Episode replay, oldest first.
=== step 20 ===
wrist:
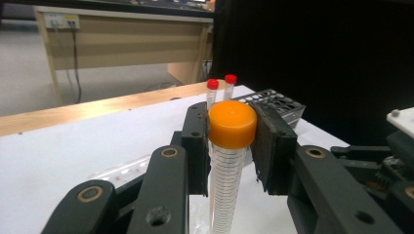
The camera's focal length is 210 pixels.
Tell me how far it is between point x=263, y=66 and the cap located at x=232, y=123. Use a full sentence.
The distance from point x=263, y=66 to the cap located at x=232, y=123 is 136.5 cm.

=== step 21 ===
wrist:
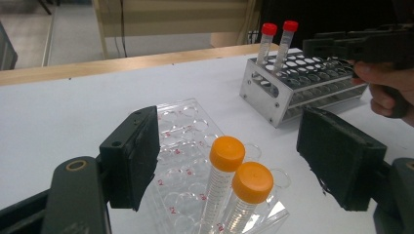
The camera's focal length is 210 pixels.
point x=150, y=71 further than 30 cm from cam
Yes

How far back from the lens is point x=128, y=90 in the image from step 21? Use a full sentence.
The range from the camera to point x=128, y=90 in the image from step 21 is 37.5 cm.

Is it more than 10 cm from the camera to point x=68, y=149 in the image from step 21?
Yes

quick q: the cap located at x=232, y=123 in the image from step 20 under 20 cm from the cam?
Yes

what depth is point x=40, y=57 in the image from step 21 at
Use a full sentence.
The depth at point x=40, y=57 in the image from step 21 is 180.9 cm.

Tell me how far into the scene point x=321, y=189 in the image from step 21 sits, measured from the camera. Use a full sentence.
Seen from the camera, point x=321, y=189 in the image from step 21 lies at a depth of 25.9 cm.

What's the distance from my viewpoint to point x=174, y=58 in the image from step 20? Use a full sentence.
Looking through the camera, point x=174, y=58 in the image from step 20 is about 181.2 cm away.

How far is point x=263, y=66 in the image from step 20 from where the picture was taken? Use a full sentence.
In camera coordinates, point x=263, y=66 in the image from step 20 has a depth of 137.1 cm.

